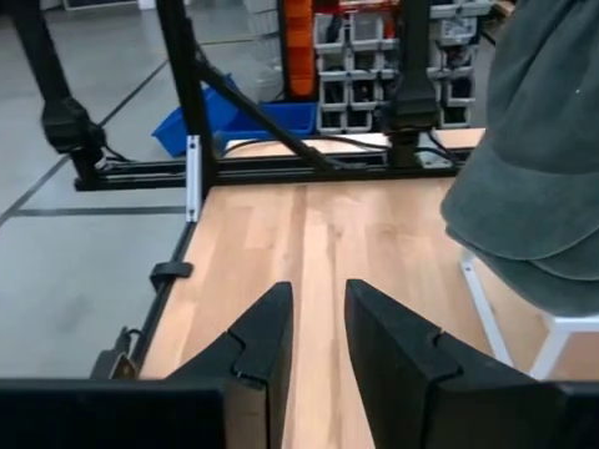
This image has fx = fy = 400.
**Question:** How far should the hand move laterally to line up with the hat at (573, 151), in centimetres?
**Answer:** 21.7 cm to the right.

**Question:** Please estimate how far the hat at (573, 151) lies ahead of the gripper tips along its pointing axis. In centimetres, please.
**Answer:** Looks like 21.2 cm.

